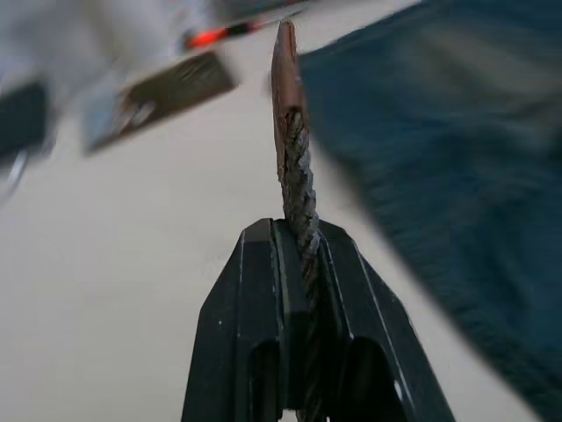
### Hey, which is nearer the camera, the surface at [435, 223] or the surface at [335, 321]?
the surface at [335, 321]

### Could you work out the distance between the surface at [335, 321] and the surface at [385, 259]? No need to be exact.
18 centimeters

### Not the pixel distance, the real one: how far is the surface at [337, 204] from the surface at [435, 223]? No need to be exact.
7 centimeters

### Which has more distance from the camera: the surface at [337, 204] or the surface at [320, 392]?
the surface at [337, 204]

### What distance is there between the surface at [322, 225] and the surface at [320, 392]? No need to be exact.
3 centimeters

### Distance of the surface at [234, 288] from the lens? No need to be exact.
7 centimeters

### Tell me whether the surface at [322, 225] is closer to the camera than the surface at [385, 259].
yes

